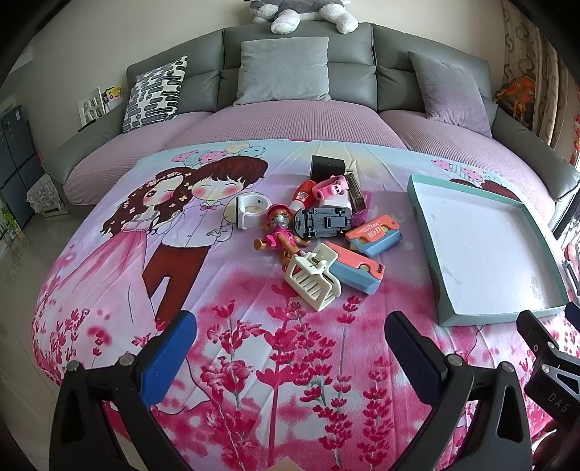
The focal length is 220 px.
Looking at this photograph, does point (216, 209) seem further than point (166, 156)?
No

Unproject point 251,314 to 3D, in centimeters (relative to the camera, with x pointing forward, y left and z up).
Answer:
(20.4, 3.6, -6.2)

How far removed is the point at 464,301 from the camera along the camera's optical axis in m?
0.189

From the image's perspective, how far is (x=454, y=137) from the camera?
53.7 cm

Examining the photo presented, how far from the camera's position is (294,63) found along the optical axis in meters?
0.700

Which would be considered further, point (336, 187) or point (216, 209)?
point (216, 209)

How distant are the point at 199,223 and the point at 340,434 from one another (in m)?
0.298

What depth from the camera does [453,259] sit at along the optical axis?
226mm

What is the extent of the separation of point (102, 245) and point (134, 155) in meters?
0.563

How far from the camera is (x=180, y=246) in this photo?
0.268 m

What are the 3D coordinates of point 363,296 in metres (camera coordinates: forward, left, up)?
(0.210, -0.074, -0.047)

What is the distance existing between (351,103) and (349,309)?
0.972 m

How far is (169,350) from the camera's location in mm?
76

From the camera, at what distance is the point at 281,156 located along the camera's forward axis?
16.01 inches

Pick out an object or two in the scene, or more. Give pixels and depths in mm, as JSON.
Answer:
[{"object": "printed blanket", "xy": [253, 344], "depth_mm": 183}, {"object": "white hair clip", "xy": [311, 284], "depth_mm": 206}]

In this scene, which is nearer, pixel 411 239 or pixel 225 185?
pixel 411 239

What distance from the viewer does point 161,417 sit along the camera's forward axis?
130 millimetres

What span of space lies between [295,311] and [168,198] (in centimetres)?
29.4
